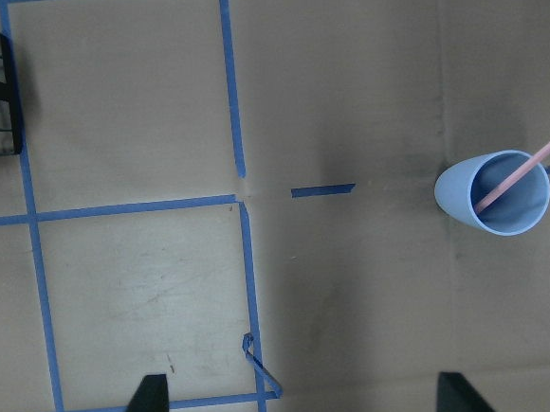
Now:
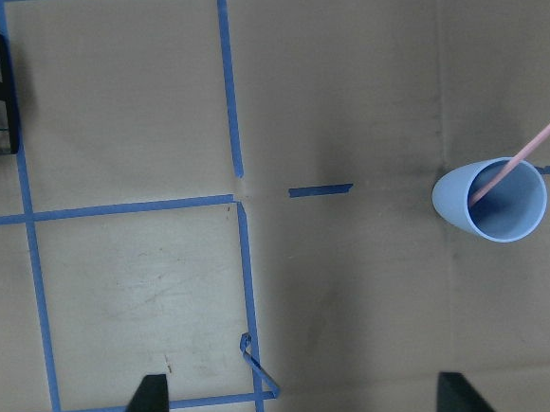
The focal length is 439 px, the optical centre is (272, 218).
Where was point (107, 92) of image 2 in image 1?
[110, 92]
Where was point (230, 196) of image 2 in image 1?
[233, 196]
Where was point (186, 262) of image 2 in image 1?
[188, 262]
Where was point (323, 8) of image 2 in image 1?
[325, 8]
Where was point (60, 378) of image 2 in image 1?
[63, 378]
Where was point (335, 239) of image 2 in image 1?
[337, 239]
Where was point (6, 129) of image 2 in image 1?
[9, 129]
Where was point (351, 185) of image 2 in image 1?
[353, 185]
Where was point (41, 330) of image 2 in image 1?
[44, 329]
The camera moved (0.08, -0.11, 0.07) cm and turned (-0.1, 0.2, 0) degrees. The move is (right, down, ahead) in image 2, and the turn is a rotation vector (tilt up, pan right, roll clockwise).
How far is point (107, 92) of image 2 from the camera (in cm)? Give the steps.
Same point in image 1: (110, 92)
Lens distortion: small
Corrected for the turn = (110, 92) rotated by (0.1, -0.2, 0) degrees = (108, 91)
Shift in x = 108 − 107 = 1 px, too small to triangulate
Depth by eye ≈ 48.4 cm
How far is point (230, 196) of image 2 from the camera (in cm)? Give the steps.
Same point in image 1: (233, 196)
Lens distortion: small
Corrected for the turn = (233, 196) rotated by (0.1, -0.2, 0) degrees = (231, 195)
Shift in x = 231 − 230 = 1 px, too small to triangulate
Depth by eye ≈ 50.0 cm
